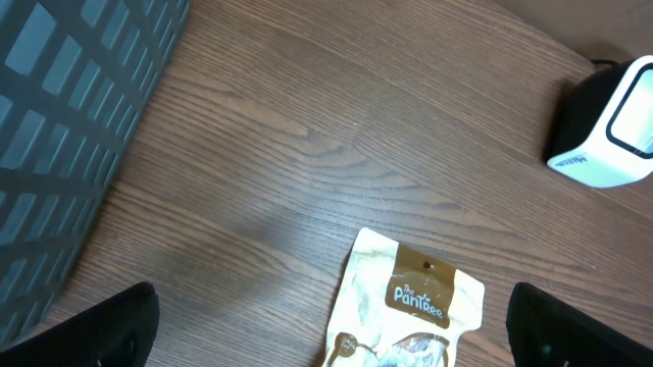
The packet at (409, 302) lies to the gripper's right.
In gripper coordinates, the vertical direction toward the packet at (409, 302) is down.
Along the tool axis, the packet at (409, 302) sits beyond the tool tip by 6.9 inches.
